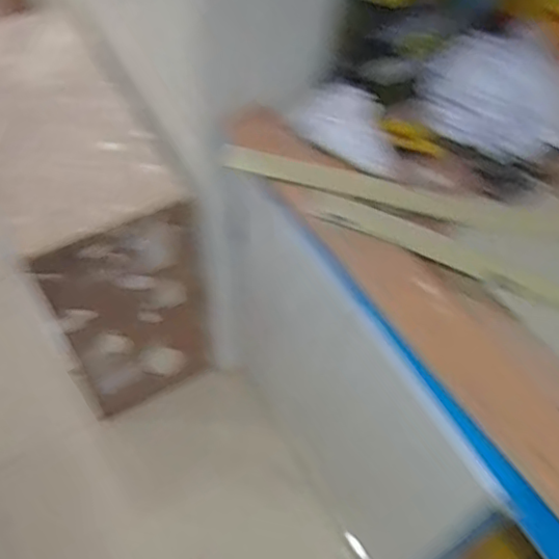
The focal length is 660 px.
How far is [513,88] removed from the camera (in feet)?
3.12

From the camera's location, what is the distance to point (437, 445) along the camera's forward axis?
1437mm

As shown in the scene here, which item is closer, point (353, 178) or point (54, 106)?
point (353, 178)

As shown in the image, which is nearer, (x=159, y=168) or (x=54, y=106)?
(x=159, y=168)

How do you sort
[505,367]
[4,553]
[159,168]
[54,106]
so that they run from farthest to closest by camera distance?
[4,553], [54,106], [159,168], [505,367]

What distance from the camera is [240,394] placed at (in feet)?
5.26

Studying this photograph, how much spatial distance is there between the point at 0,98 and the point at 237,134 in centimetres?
56.3

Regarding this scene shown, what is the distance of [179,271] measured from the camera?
1.26 m

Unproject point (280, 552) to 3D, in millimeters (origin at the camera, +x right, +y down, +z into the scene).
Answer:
(1, 588, 1447)

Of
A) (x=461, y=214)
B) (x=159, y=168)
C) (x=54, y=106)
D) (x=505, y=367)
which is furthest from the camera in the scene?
(x=54, y=106)

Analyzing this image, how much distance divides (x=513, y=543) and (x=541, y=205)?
708mm

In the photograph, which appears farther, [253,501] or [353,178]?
[253,501]

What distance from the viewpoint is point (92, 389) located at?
56.42 inches

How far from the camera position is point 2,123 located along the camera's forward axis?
4.098 ft

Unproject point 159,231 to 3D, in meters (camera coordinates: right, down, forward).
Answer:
(-0.207, -0.083, 1.136)

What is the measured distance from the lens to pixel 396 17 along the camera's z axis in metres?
0.88

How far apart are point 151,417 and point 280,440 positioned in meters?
0.32

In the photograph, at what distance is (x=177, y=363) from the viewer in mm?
1520

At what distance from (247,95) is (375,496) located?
91.9cm

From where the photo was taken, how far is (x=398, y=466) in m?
1.46

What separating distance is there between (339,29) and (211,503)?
108.7cm

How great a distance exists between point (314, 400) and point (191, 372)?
0.30 m

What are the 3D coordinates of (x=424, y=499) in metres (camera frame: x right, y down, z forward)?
(0.303, 0.460, 1.410)
